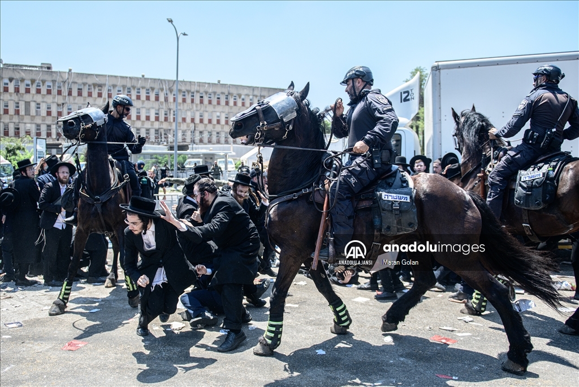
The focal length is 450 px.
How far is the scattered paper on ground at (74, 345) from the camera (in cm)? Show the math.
Edges: (61, 348), (87, 342)
True size ~ 31.2 cm
Size in pixels = sqrt((87 - 61)**2 + (348 - 342)**2) = 27 px
Distance = focal length * true size / size in pixels = 450 * 31.2 / 27 = 520.0 cm
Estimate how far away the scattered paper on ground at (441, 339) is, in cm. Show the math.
Edges: (431, 336), (454, 343)
True size ~ 27.5 cm
Size in pixels = sqrt((454 - 431)**2 + (343 - 336)**2) = 24 px
Distance = focal length * true size / size in pixels = 450 * 27.5 / 24 = 515.6 cm
